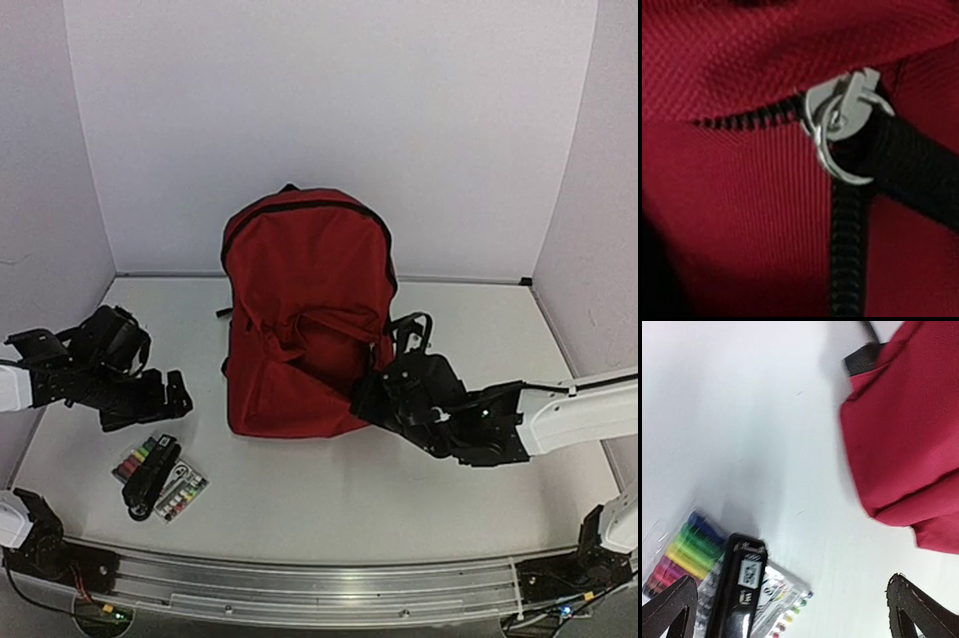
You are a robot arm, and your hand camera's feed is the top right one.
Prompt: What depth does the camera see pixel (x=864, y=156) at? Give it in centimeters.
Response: It's roughly 8.4 centimeters from the lens.

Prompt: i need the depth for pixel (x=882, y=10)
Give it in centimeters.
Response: Somewhere near 7.9 centimeters.

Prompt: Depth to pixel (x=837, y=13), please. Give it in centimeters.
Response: Its depth is about 7.9 centimeters.

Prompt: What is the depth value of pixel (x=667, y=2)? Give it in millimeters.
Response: The camera is 87 millimeters from pixel (x=667, y=2).

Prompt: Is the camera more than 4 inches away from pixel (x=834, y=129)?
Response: no

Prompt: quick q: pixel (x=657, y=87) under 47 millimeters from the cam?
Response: no

